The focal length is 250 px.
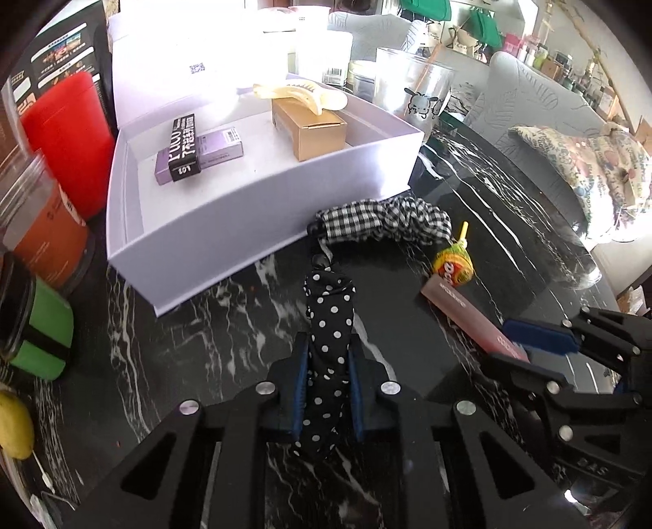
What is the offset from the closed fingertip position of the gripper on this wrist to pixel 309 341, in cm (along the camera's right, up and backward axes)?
(-0.7, 0.4, 1.8)

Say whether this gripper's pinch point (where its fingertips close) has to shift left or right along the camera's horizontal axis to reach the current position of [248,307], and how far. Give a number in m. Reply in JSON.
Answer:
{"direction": "left", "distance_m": 0.044}

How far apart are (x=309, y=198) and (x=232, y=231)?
51 mm

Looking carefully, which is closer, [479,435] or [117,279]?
[479,435]

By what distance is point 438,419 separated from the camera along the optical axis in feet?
0.213

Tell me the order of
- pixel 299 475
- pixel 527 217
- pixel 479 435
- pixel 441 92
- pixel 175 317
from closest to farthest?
pixel 479 435 → pixel 299 475 → pixel 175 317 → pixel 441 92 → pixel 527 217

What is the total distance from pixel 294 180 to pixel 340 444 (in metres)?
0.139

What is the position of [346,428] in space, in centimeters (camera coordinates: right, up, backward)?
(1.1, -7.6, -10.7)

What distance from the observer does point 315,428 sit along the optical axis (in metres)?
0.102

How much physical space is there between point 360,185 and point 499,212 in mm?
162

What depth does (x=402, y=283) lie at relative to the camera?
0.509 ft

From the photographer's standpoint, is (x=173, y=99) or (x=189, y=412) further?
(x=173, y=99)

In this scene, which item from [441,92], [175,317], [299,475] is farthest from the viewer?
[441,92]

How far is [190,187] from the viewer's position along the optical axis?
0.190 m

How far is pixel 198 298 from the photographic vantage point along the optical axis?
5.55 inches

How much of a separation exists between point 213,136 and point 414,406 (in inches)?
10.73

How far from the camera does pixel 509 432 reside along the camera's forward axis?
4.01 inches

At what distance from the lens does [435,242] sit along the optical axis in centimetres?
16.0

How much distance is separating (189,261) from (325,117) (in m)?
0.169

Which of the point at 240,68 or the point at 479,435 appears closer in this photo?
the point at 479,435

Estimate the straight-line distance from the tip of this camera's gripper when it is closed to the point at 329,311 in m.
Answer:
0.025

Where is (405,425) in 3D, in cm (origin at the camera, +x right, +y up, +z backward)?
(2.4, -4.4, -6.1)

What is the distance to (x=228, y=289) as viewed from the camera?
14.6 cm

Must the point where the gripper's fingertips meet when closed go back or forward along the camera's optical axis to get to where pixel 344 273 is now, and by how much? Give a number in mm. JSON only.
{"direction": "forward", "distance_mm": 26}

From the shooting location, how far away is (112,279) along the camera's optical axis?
0.464 ft

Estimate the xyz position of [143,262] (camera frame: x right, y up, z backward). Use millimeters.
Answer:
(-90, 6, -101)

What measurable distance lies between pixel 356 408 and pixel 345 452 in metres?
0.052
